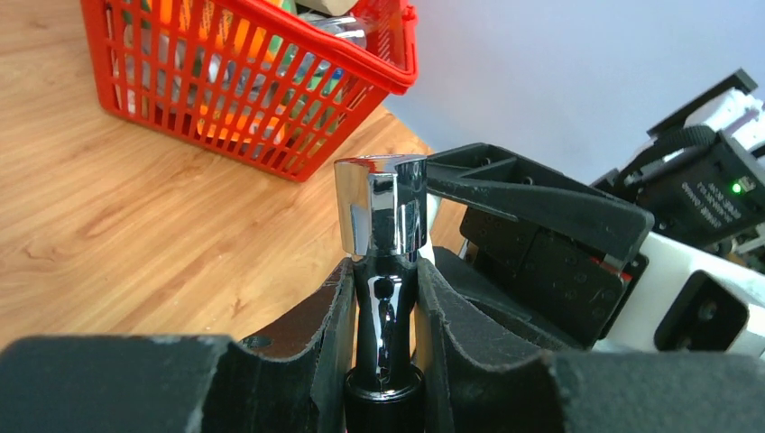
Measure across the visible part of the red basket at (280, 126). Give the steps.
Actual size ≈ 33.6 cm
Edges: (97, 90), (406, 90)
Apparent size = 406 - 97 = 309 px
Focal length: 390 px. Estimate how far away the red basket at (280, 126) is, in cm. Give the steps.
Depth = focal length · actual size / apparent size = 390 · 33.6 / 309 = 42.4 cm
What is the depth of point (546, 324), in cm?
19.9
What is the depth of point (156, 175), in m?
0.446
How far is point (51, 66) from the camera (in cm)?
44.8
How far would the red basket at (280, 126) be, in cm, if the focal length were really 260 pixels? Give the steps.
Depth = focal length · actual size / apparent size = 260 · 33.6 / 309 = 28.3 cm
